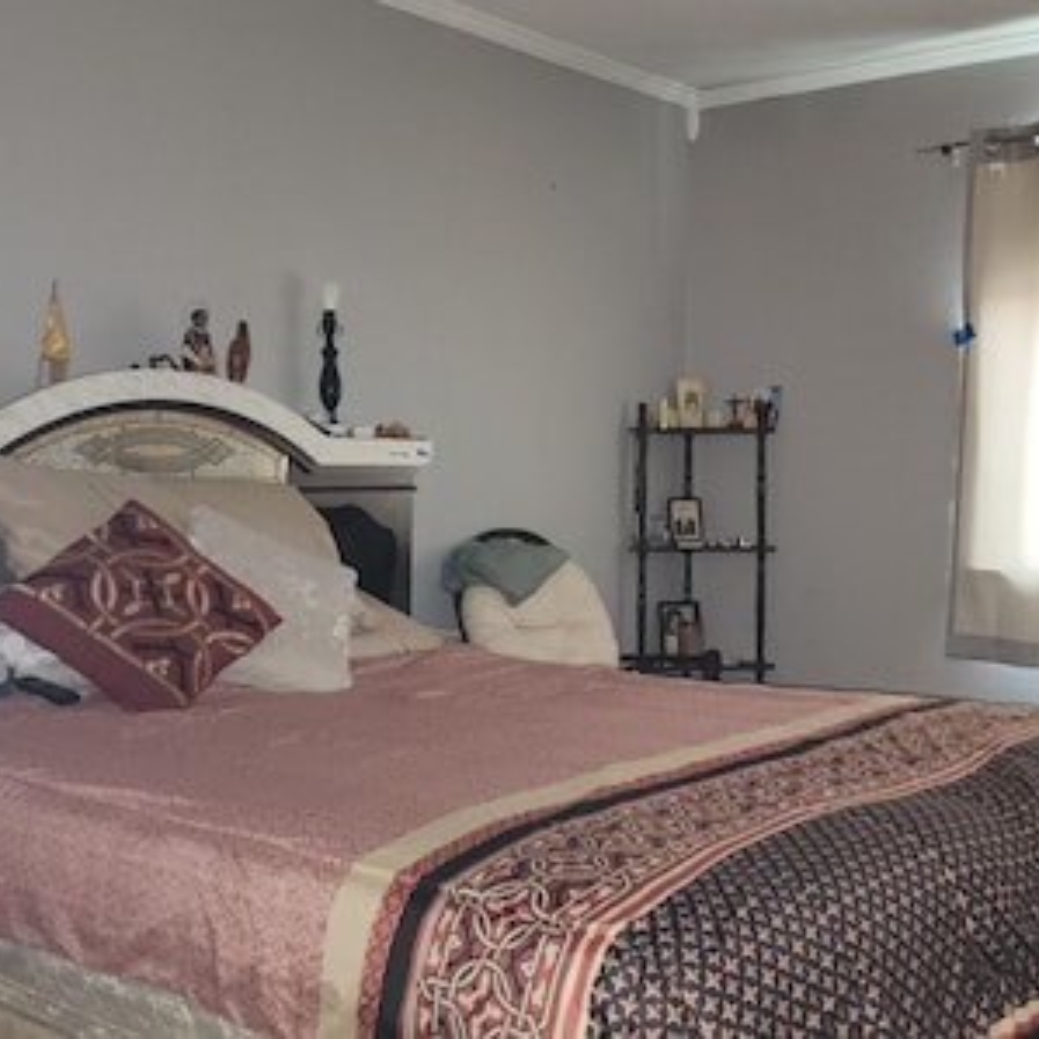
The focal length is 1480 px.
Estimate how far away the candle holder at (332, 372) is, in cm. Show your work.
Opposite edges: (330, 307), (330, 424)
Physical span ~ 29.8 cm
Span in the image = 424 - 307 = 117 px
Distance from the camera = focal length * physical span / span in the image = 1480 * 29.8 / 117 = 377.0 cm
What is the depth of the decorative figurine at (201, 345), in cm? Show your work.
Opposite edges: (197, 307), (199, 372)
Physical span ~ 15.0 cm
Span in the image = sqrt((199 - 197)**2 + (372 - 307)**2) = 65 px
Distance from the camera = focal length * physical span / span in the image = 1480 * 15.0 / 65 = 341.5 cm
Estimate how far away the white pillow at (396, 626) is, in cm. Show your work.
Opposite edges: (355, 599), (445, 643)
Physical span ~ 23.7 cm
Span in the image = sqrt((445 - 355)**2 + (643 - 599)**2) = 100 px
Distance from the camera = focal length * physical span / span in the image = 1480 * 23.7 / 100 = 350.8 cm
